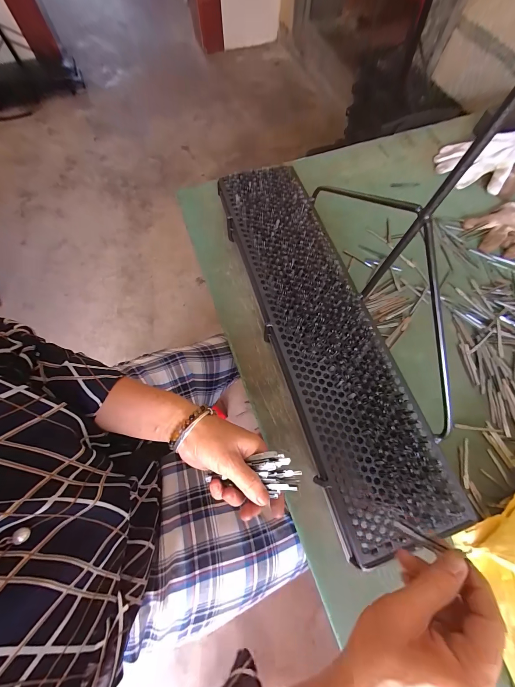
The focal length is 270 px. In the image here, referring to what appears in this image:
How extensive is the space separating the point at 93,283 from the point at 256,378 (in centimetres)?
120.3

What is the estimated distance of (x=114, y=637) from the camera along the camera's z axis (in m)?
0.243

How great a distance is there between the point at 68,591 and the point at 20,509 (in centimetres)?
7.7

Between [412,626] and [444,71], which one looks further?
[444,71]

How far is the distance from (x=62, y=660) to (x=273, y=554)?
264 mm

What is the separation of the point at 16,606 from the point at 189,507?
23.4 centimetres

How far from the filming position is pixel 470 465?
0.387m

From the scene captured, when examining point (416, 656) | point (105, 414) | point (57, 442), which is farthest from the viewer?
point (105, 414)

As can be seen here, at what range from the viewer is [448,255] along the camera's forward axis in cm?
54.1

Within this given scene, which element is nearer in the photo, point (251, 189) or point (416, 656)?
point (416, 656)

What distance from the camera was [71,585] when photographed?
21.2 centimetres

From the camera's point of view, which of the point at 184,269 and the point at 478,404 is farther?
the point at 184,269

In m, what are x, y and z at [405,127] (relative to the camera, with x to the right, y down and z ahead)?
(0.377, -0.552, 0.693)

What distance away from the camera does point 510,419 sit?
410mm

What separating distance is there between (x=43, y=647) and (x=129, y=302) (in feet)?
3.724

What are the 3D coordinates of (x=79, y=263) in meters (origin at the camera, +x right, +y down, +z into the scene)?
(-0.889, -0.401, 1.353)

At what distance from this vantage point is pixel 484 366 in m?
0.439

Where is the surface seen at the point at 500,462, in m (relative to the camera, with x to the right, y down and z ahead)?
(0.350, 0.171, 0.391)

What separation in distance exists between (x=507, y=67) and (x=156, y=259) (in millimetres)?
1419

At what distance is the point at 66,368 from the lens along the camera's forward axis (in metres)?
0.305

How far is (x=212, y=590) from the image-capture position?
35.8 centimetres

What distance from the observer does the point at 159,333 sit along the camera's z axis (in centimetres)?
110.3

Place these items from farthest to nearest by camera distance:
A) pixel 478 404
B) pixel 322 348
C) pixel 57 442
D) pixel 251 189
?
pixel 251 189
pixel 478 404
pixel 322 348
pixel 57 442
